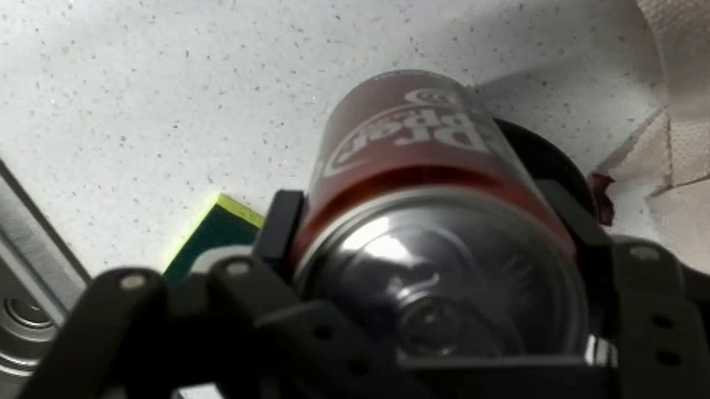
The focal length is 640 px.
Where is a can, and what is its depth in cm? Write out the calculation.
Pixel: (435, 243)
Endpoints: (305, 213), (554, 213)
Size in the image = 554 - 305 = 249 px
Physical size: about 5.0 cm
Distance = focal length * physical size / size in the image = 640 * 5.0 / 249 = 12.9 cm
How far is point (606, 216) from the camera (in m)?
0.339
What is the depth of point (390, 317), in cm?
12.5
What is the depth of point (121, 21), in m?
0.315
